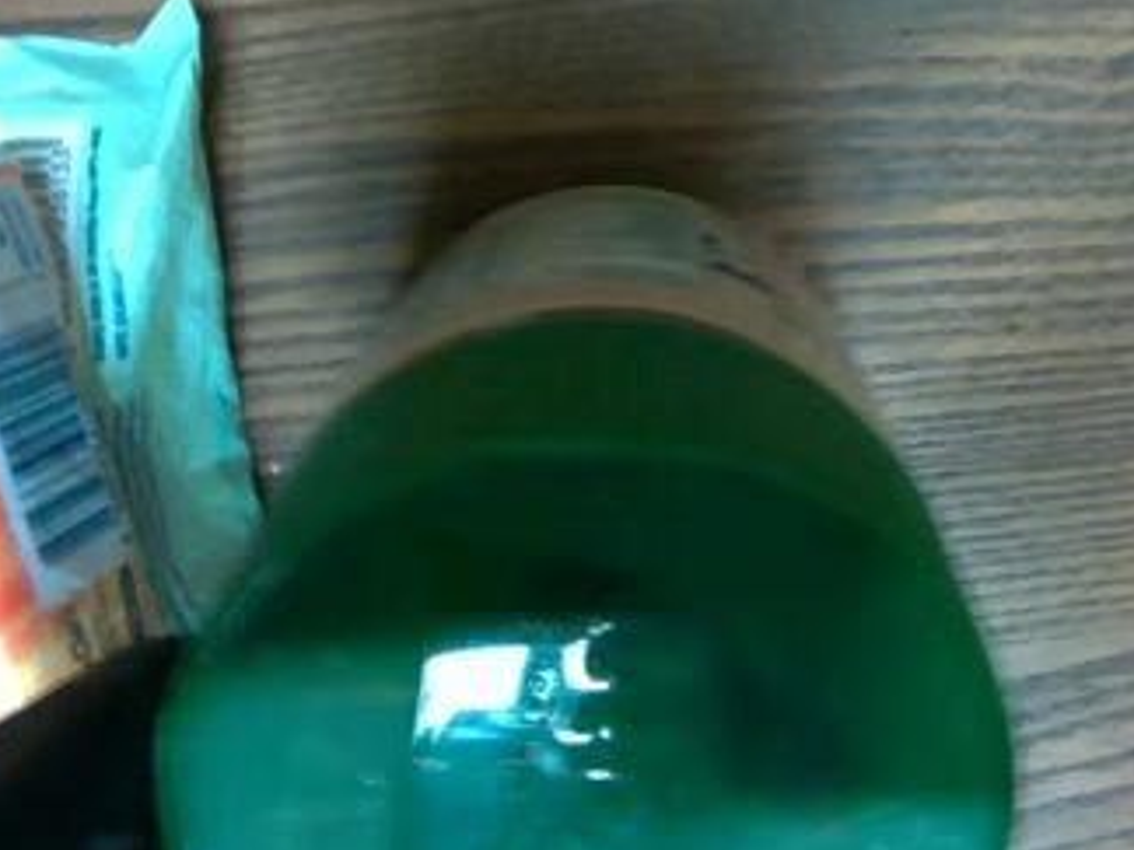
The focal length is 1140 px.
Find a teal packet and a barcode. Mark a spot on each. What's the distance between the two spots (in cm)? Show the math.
Teal packet: pixel (82, 110), depth ≈ 13.8 cm
Barcode: pixel (57, 494), depth ≈ 12.2 cm
Gap in the image plane ≈ 4.4 cm
Depth gap = 13.8 - 12.2 = 1.6 cm
Total distance = sqrt(gap in the image plane^2 + depth gap^2) = sqrt(4.4^2 + 1.6^2) = 4.7 cm
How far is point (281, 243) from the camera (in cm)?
15.7
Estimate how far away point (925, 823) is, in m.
0.081
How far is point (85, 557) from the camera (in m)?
0.125
